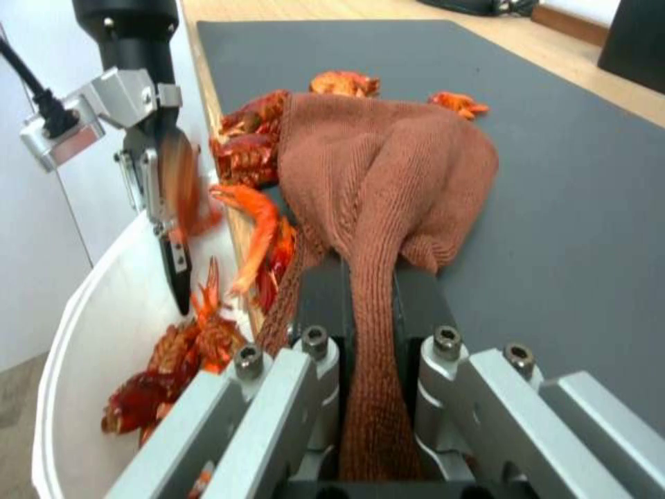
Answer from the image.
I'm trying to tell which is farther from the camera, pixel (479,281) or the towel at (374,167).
Pixel (479,281).
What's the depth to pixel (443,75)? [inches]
15.1 in.
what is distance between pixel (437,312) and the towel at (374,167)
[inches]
2.1 in.
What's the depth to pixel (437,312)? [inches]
4.0 in.
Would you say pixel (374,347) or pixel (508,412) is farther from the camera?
Pixel (374,347).
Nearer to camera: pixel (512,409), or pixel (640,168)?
Pixel (512,409).
